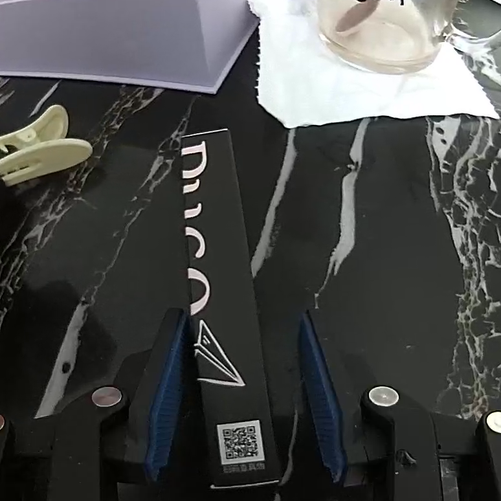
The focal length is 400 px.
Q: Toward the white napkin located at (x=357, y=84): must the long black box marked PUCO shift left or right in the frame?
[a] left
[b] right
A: b
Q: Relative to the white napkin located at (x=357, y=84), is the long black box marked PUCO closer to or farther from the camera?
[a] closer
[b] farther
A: a
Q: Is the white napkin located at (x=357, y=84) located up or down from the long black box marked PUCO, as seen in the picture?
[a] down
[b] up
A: b
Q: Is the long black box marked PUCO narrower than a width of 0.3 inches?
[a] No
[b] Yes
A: a
